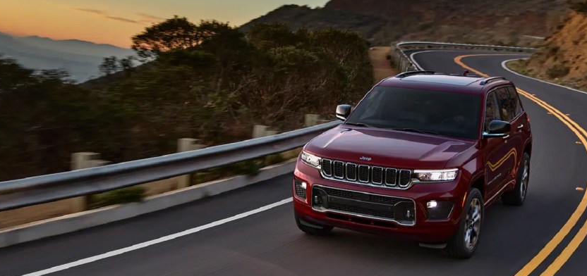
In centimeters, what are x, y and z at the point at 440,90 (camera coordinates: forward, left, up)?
(790, -175, 57)

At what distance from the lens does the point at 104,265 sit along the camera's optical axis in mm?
6211

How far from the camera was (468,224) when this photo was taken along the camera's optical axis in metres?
6.87

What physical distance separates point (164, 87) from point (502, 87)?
7479mm

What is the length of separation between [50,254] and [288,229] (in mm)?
2646

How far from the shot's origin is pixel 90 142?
10.4 metres

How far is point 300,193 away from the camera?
696 cm

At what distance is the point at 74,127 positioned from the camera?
10.1 m

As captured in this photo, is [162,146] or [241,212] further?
[162,146]

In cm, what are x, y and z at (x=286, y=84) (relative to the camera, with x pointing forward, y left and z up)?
(1908, 19, 153)

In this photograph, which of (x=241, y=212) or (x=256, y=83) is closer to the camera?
(x=241, y=212)

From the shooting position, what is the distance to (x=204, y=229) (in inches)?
299

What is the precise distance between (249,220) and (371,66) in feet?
94.6

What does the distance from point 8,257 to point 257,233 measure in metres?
2.61

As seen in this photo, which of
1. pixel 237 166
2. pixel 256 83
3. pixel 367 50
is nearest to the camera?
pixel 237 166

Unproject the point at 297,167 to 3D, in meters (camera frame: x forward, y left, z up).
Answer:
(7.04, -0.04, -0.31)

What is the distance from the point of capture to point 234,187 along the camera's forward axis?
386 inches

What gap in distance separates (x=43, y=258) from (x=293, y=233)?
2.69 m

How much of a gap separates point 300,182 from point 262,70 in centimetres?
1242

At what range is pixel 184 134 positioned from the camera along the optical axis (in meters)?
12.7

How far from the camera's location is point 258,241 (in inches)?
286

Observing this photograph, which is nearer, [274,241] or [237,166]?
[274,241]

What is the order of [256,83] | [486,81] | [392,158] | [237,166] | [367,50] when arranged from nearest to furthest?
[392,158] < [486,81] < [237,166] < [256,83] < [367,50]
